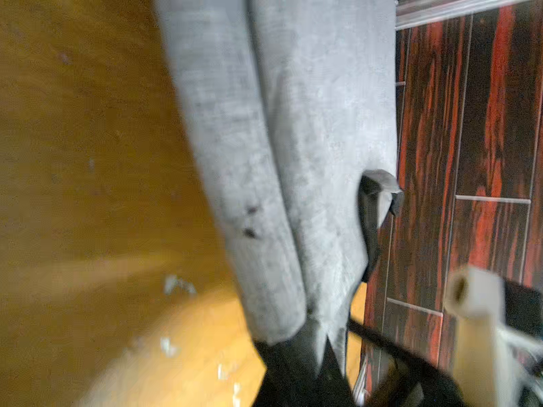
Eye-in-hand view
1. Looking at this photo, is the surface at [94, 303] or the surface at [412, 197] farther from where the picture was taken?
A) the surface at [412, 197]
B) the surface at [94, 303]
A)
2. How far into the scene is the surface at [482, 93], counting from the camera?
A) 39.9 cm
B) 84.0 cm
A)
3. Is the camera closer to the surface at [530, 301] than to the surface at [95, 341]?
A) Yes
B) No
B)
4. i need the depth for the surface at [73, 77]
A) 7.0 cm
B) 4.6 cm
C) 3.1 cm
A)
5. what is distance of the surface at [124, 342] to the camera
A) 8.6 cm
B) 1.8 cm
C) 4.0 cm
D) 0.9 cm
A)
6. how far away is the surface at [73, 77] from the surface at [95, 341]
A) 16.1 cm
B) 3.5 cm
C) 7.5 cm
C)
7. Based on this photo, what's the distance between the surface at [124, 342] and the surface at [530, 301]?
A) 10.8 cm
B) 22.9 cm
B)
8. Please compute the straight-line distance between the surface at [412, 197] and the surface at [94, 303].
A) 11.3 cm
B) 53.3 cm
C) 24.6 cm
B)
